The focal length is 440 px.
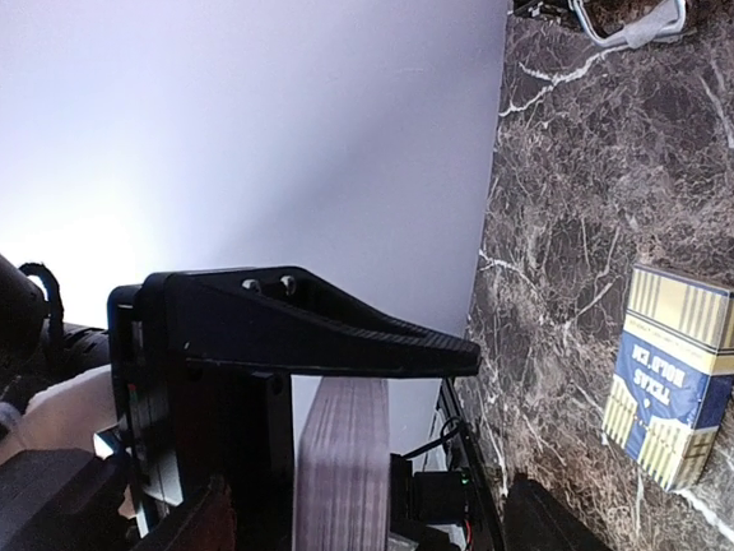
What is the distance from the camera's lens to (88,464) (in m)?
0.074

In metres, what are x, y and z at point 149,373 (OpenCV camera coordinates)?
(-0.059, 0.026, 0.106)

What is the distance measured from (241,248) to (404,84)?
0.284 m

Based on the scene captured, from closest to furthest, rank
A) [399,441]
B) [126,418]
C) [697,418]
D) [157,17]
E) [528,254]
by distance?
1. [126,418]
2. [697,418]
3. [528,254]
4. [157,17]
5. [399,441]

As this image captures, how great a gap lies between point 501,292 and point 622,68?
0.849 feet

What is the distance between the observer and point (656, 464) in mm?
153

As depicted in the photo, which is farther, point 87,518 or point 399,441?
point 399,441

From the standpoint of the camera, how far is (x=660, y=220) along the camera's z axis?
0.631 ft

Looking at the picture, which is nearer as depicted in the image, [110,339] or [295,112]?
[110,339]

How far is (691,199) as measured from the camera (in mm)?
168

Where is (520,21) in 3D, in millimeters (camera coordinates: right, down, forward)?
(155, -259, 374)

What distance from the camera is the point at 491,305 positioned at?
17.85 inches

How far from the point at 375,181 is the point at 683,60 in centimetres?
38.5

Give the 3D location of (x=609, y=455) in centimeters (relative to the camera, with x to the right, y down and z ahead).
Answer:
(14.4, 10.6, 21.6)

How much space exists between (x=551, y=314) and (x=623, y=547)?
0.598ft

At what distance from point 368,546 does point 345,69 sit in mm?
499

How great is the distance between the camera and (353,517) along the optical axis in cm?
6.3

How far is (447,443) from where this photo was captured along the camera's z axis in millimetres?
522

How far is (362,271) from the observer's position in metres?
0.553

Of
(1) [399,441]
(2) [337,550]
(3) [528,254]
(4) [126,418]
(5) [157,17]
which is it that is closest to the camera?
(2) [337,550]

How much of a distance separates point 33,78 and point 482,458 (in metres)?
0.759

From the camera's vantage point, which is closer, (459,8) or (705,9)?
(705,9)

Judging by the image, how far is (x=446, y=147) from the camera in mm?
504
